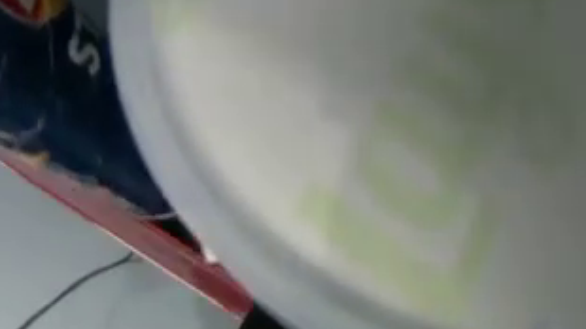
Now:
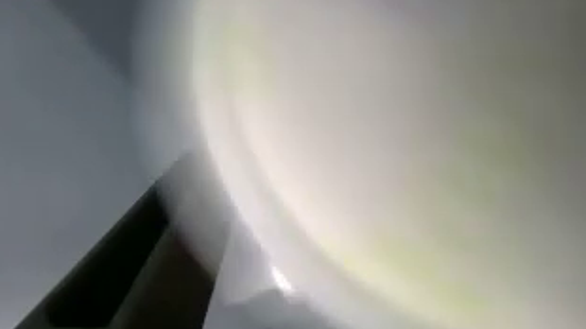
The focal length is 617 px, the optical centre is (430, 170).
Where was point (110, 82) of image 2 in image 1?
out of view
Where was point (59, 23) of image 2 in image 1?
out of view
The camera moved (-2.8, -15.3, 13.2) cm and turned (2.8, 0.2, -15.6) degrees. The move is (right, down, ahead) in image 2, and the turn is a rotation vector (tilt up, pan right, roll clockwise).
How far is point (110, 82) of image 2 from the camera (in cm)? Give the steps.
Match in image 1: out of view, so can't triangulate
Depth ≈ 28.7 cm
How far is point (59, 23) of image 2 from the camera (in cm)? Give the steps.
Match in image 1: out of view, so can't triangulate
Depth ≈ 30.0 cm
